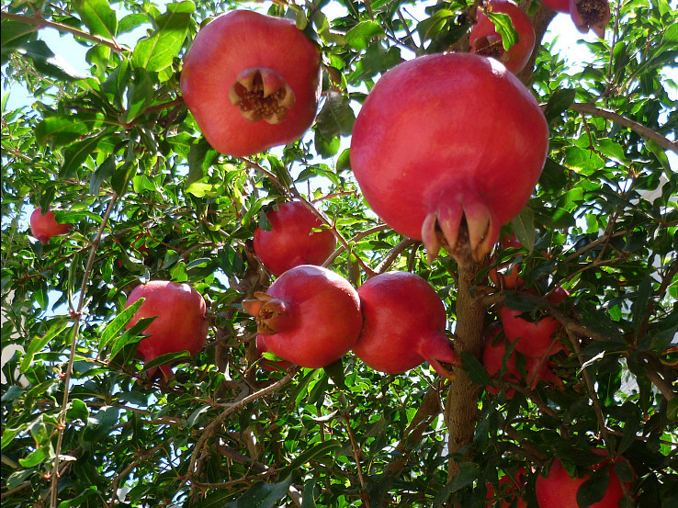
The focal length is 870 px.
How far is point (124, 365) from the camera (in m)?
0.571
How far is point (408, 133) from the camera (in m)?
0.394
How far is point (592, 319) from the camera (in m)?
0.559
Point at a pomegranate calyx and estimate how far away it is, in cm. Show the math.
Position in the image: (262, 95)
Edges: (233, 83), (291, 107)
Size in pixels = sqrt((291 - 233)^2 + (107 - 83)^2) = 63 px
True size: about 3.3 cm
Depth = focal length * true size / size in pixels = 870 * 3.3 / 63 = 45.6 cm
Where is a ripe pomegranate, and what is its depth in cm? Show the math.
Position in the image: (448, 151)
Edges: (432, 259), (456, 53)
Size in pixels = sqrt((456 - 432)^2 + (259 - 53)^2) = 207 px
True size: about 9.5 cm
Depth = focal length * true size / size in pixels = 870 * 9.5 / 207 = 39.9 cm
